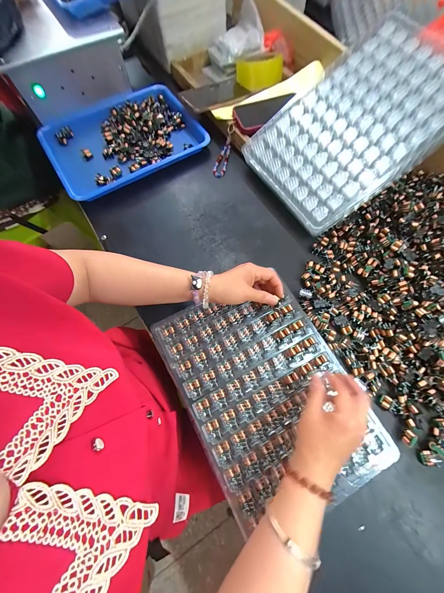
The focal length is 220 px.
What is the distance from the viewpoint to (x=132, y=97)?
570 mm

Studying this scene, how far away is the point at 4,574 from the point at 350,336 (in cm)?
44.7

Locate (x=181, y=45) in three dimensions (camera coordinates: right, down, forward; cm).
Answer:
(-10.5, -64.5, 57.5)

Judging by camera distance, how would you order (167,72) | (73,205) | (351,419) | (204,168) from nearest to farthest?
(351,419) → (204,168) → (167,72) → (73,205)

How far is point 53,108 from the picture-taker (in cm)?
49.6

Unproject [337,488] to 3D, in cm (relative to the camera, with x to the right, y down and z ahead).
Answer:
(15.8, 26.2, 30.6)

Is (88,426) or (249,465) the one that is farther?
(249,465)

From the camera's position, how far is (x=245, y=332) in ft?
1.243

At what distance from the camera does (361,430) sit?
0.823 feet

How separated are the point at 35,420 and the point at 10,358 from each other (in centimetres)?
5.2

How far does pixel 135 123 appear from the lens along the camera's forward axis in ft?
1.708

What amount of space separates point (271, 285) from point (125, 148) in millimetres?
453

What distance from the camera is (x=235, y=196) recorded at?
501mm

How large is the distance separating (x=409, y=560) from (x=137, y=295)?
0.521 metres

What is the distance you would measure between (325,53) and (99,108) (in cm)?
58.4

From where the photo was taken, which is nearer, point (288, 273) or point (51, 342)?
point (51, 342)

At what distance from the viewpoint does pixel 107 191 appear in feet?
1.544

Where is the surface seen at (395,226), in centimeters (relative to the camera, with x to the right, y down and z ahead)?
(33.8, -13.6, 43.5)

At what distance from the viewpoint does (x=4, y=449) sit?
15.0 cm

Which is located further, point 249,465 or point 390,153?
point 390,153

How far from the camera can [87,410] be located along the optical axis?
210 mm

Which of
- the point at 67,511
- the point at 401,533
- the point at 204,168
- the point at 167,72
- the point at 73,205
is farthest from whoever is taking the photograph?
the point at 73,205

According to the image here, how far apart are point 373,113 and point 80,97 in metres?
0.631
